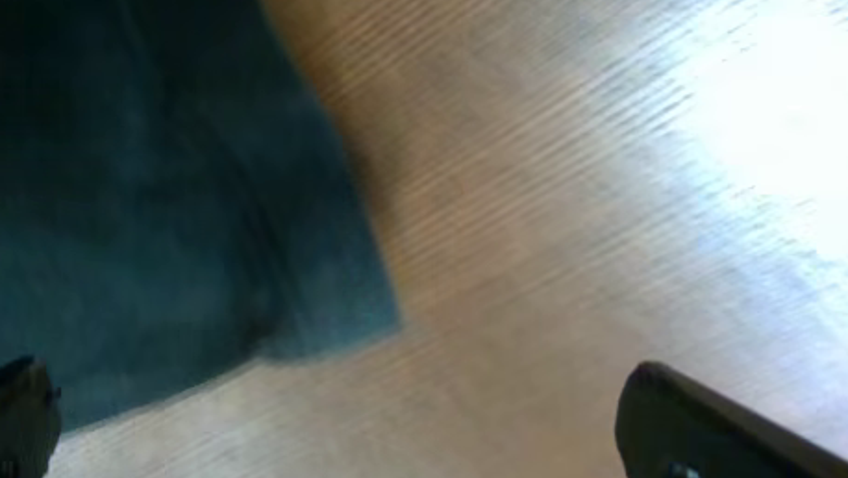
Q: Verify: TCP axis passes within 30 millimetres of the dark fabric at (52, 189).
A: No.
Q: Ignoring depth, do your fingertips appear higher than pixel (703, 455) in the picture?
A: Yes.
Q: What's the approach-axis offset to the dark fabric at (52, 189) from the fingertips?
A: About 1.9 inches.
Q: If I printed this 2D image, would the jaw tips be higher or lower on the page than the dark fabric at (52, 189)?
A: Lower.
